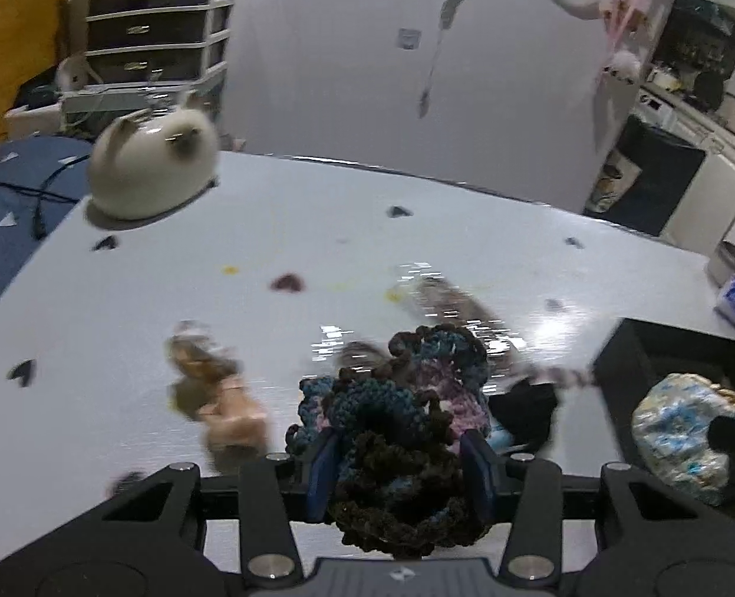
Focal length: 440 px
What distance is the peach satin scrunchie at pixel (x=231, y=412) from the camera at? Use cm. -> 26.9 cm
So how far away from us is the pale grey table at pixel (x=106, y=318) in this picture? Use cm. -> 35.2 cm
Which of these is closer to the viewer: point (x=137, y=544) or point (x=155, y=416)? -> point (x=137, y=544)
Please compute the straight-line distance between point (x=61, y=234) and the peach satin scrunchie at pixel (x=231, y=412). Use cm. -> 35.6 cm
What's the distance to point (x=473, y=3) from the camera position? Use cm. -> 92.5 cm
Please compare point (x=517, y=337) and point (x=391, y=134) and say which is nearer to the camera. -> point (x=517, y=337)
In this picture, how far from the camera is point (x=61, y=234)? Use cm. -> 43.0 cm
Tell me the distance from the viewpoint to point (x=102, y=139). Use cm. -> 41.9 cm
